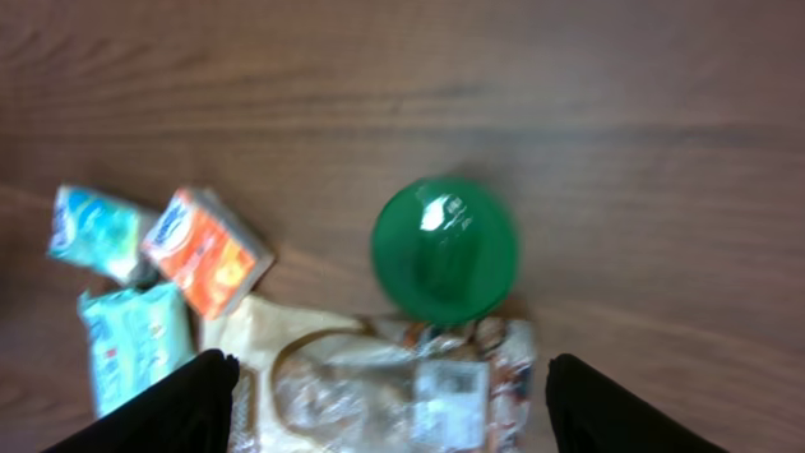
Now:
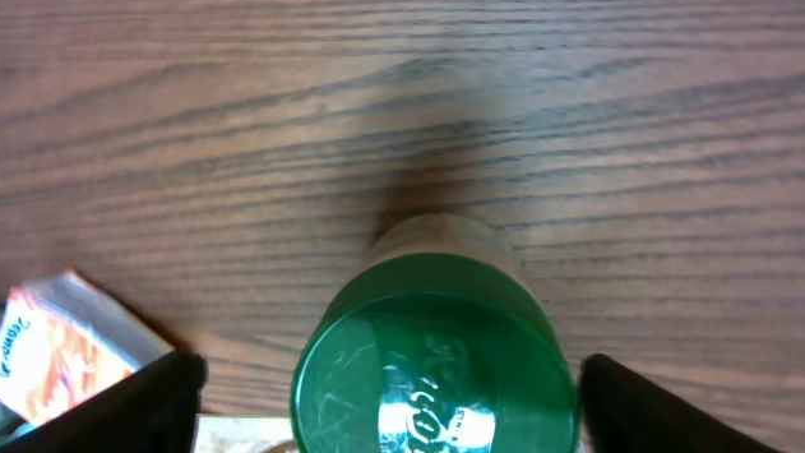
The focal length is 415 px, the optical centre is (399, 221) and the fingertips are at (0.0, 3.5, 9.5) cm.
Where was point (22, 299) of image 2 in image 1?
[182, 195]
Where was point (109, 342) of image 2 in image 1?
[232, 232]
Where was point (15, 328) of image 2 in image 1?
[175, 211]
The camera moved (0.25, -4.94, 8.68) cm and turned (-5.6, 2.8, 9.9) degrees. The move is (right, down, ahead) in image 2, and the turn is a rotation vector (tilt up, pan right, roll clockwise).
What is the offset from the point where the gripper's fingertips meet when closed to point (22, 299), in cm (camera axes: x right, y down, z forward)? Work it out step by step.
In image 1: (182, 195)
Lens distortion: small
With the camera's turn undone = (182, 195) rotated by (5.6, -2.8, -9.9) degrees = (149, 194)
Parallax in x = 149 - 22 = 127 px
Pixels from centre = 149 - 399 = -250 px
Depth = (focal length * move right - pixels from centre * move ahead) / parallax = (415 * 0.25 - (-250) * 8.68) / 127 = (103.75 - (-2170)) / 127 = 2273.75 / 127 = 17.9 cm
Right of the camera ~ -16.5 cm
Down from the camera ~ 3.4 cm
From the fingertips = (right, down, depth) - fingertips = (-16.5, 3.4, 17.9) - (0.0, 3.5, 9.5) = (-16.5, -0.1, 8.4) cm
If I closed now, would that point be between the fingertips? no
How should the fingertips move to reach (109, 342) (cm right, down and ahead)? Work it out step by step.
In image 1: (232, 232)
Lens distortion: small
With the camera's turn undone = (232, 232) rotated by (5.6, -2.8, -9.9) degrees = (209, 222)
Parallax in y = 222 - 342 = -120 px
Pixels from centre = 222 - 221 = 1 px
Depth = (focal length * move down - pixels from centre * move ahead) / parallax = (415 * (-4.94) - 1 * 8.68) / (-120) = (-2050.1 - 8.68) / (-120) = -2058.78 / (-120) = 17.2 cm
Right of the camera ~ -12.2 cm
Down from the camera ~ 5.1 cm
From the fingertips = (right, down, depth) - fingertips = (-12.2, 5.1, 17.2) - (0.0, 3.5, 9.5) = (-12.2, 1.6, 7.7) cm
If I closed now, would that point be between the fingertips? no
